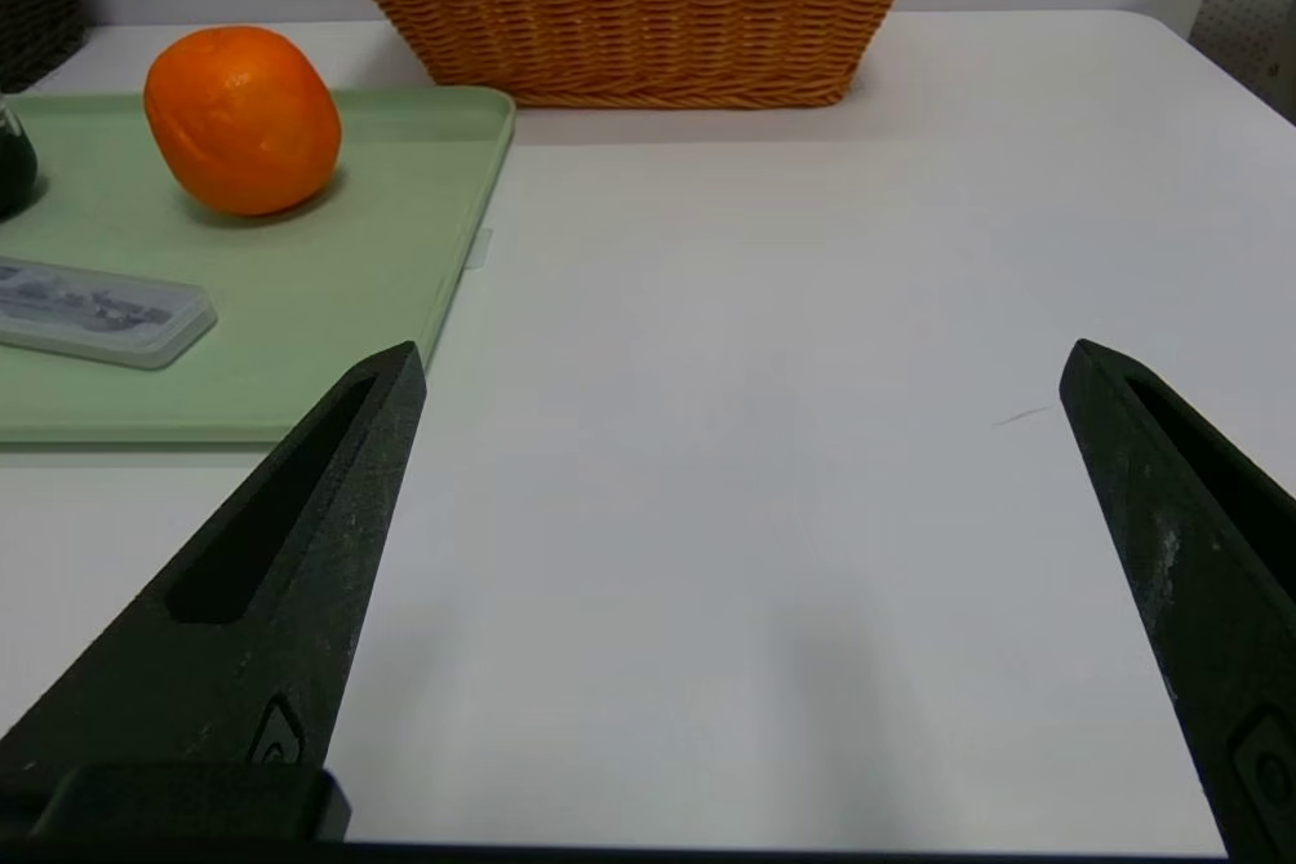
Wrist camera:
The real width of the orange fruit is roughly 7.1 cm.
The vector from the orange fruit at [243, 120] to the flat grey case at [47, 308] has a length of 10.1 cm.
